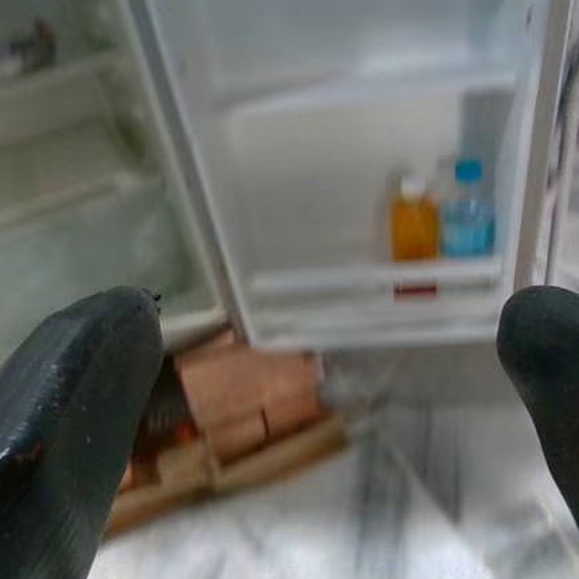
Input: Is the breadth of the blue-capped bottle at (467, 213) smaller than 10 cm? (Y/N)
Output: Y
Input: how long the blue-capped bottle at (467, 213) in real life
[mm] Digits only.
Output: 119
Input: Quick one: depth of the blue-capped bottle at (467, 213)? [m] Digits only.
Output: 0.655
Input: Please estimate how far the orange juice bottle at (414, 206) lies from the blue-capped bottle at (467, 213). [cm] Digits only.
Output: 6.4
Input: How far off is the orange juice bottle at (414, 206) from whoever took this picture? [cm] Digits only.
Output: 66.7
